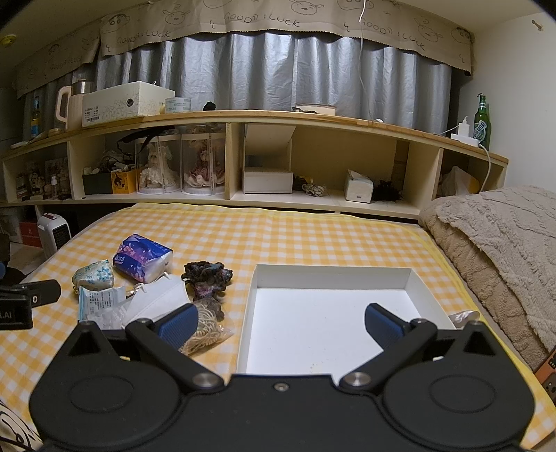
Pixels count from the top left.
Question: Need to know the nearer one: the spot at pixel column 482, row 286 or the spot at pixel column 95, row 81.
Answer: the spot at pixel column 482, row 286

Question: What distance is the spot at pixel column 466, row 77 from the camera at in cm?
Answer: about 82.7 centimeters

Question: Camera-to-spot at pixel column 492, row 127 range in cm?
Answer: about 74.6 centimeters

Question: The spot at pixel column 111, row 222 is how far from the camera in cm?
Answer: about 64.5 centimeters

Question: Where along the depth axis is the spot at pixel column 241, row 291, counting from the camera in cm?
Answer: about 47.4 centimeters

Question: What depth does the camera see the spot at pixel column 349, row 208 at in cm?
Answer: about 81.9 centimeters

